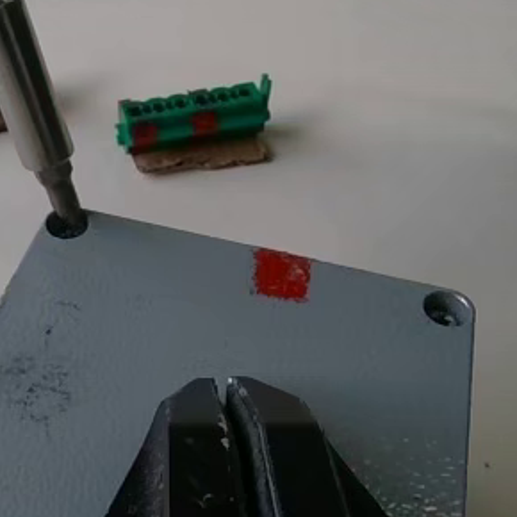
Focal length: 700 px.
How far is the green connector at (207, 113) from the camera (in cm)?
21.0
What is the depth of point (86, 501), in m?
0.096
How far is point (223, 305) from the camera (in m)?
0.115
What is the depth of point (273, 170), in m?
0.211
